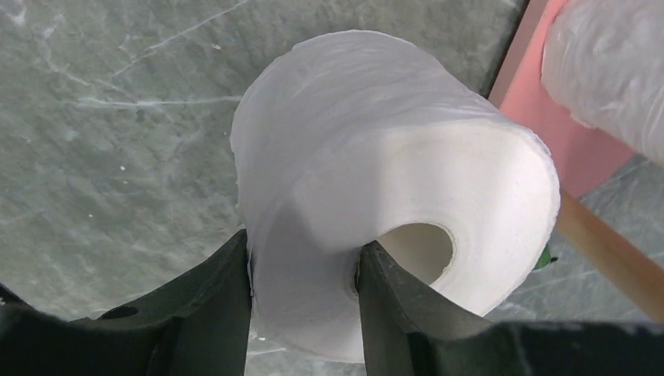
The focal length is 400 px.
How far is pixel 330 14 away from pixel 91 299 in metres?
0.277

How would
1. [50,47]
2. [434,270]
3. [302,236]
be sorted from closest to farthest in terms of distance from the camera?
[302,236]
[434,270]
[50,47]

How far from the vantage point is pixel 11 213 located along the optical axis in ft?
0.806

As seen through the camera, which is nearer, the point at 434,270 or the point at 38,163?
the point at 434,270

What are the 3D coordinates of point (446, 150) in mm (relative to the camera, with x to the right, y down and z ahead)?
(33, -11, 115)

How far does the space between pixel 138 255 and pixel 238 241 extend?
0.684 ft

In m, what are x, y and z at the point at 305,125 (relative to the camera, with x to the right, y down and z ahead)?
(-0.008, -0.019, 0.123)

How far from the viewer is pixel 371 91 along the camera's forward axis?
126 millimetres

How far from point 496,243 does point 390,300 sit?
7.2 cm

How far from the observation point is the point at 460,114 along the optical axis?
11.4cm

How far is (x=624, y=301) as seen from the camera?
0.653m

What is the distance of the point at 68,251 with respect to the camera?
0.898 ft

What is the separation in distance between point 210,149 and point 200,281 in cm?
18.4

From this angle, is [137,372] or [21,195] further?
[21,195]

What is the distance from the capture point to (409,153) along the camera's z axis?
0.112 metres

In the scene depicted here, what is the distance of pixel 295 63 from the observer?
6.08 inches

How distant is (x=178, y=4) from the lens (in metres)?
0.207

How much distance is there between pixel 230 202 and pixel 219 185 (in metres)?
0.018

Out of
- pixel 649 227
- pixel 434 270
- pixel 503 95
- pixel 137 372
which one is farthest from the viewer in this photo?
pixel 649 227

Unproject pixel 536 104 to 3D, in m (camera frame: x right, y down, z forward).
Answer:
(0.148, -0.061, 0.288)

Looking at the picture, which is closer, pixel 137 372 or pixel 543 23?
pixel 137 372

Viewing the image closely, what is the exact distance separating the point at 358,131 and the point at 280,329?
7.4 centimetres

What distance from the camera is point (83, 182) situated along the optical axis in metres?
0.248
